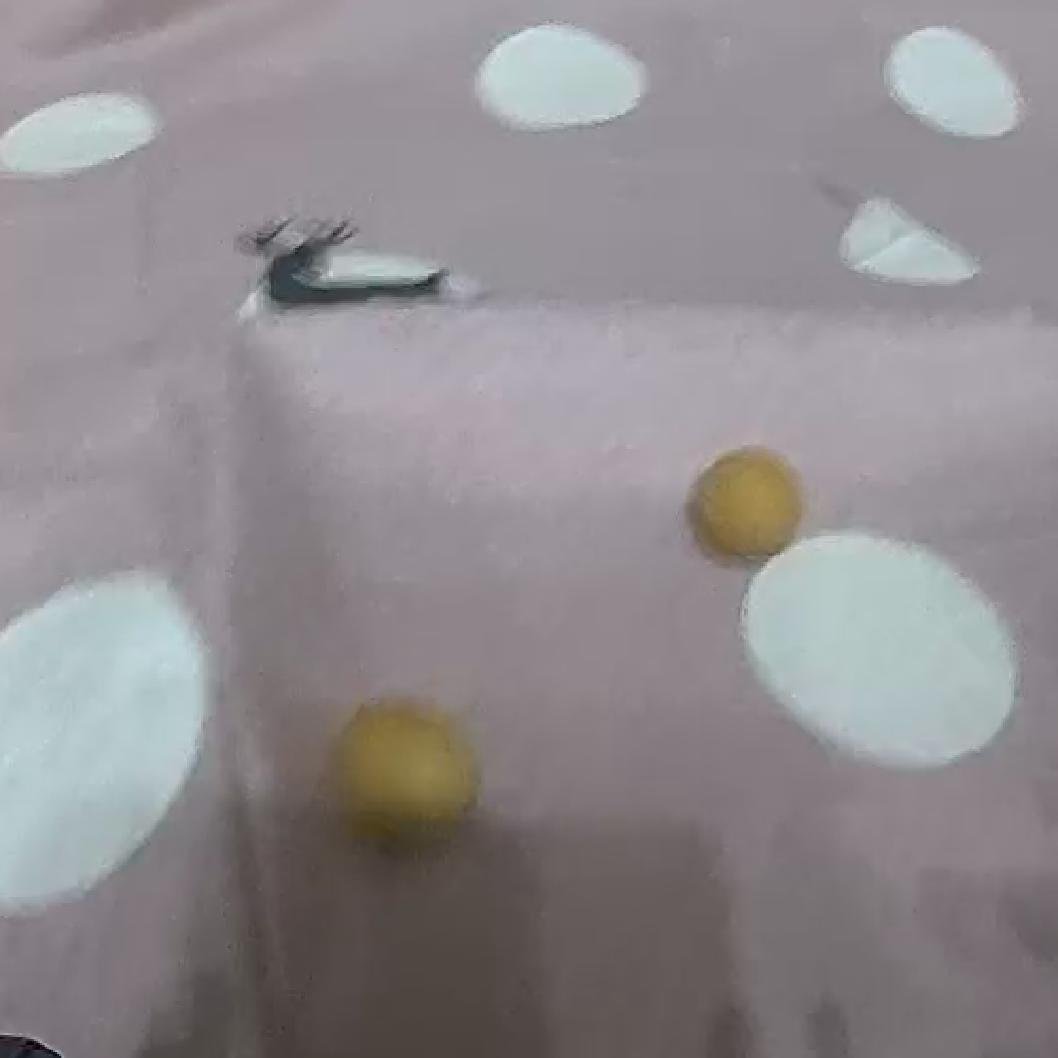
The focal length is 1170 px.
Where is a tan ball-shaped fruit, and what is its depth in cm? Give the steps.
Location: (404, 769)
Endpoints: (330, 771), (477, 771)
Size in pixels = 477 − 330 = 147 px
True size ≈ 2.7 cm
Depth = focal length × true size / size in pixels = 1170 × 2.7 / 147 = 21.5 cm
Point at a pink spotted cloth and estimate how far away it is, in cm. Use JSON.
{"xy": [580, 40], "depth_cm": 45.0}
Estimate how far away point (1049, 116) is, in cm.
49.3
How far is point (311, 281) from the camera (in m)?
0.34
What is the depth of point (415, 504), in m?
0.27
